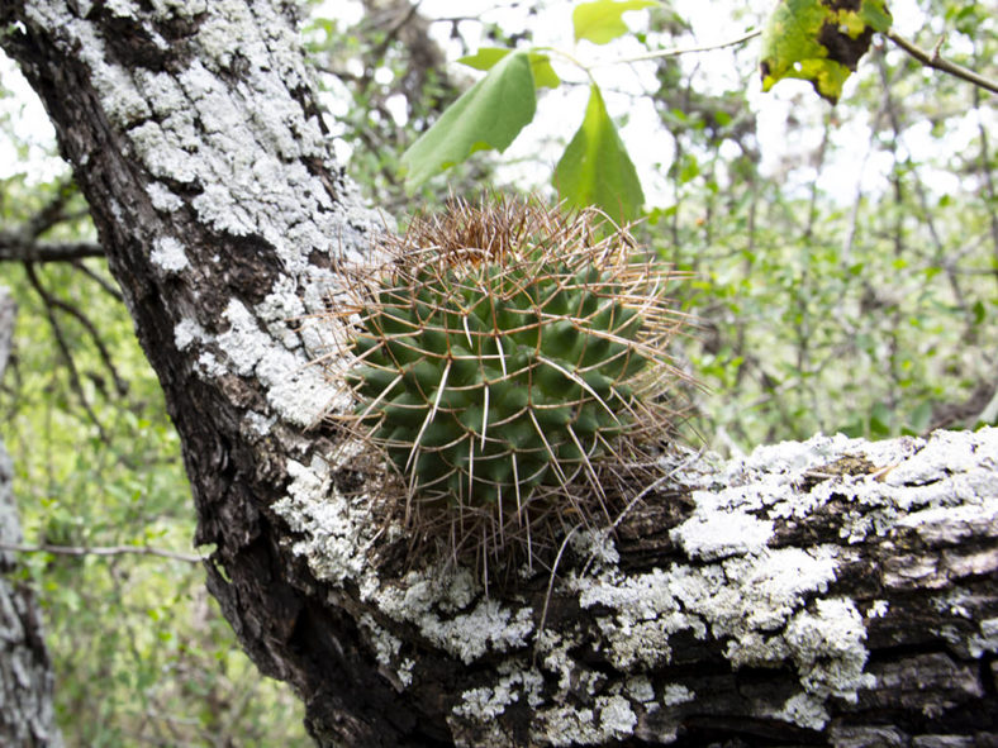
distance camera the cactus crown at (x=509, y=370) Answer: about 12.4 inches
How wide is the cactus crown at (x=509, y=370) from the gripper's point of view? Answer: about 4.4 inches
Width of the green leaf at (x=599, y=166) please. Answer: about 1.3 inches
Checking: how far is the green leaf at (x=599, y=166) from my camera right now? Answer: about 16.2 inches
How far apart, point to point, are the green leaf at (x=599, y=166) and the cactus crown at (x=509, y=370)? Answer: about 5.1 inches
